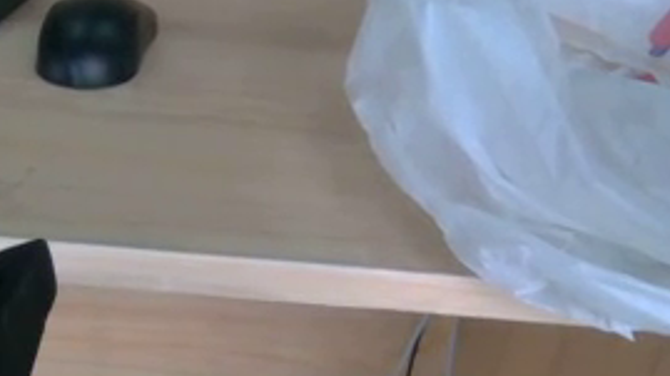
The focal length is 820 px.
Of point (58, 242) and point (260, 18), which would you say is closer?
point (58, 242)

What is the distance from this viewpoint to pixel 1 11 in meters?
0.506

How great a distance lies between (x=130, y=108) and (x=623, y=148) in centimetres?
25.5

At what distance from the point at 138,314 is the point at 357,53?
2.058 feet

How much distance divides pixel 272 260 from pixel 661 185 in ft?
0.483

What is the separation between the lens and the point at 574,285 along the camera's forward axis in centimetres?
28.8

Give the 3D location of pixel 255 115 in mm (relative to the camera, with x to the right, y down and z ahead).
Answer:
(-43, -37, 434)

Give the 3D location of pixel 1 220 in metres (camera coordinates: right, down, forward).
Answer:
(-0.137, 0.013, 0.329)

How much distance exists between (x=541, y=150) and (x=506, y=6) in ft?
0.221

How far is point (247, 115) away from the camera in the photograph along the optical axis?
433mm

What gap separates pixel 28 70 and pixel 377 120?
0.210 metres

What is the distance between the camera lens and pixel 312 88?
47.1 cm

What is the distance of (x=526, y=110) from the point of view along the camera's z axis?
296mm

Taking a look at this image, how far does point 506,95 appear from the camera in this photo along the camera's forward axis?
0.303 meters

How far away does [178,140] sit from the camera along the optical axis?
40.4 centimetres

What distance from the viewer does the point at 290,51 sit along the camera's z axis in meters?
0.513

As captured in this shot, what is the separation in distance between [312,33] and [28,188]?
243mm

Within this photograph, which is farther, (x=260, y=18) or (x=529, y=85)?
(x=260, y=18)

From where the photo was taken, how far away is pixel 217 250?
33.0 centimetres

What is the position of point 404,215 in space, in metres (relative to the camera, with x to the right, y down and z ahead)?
(0.030, 0.013, 0.366)
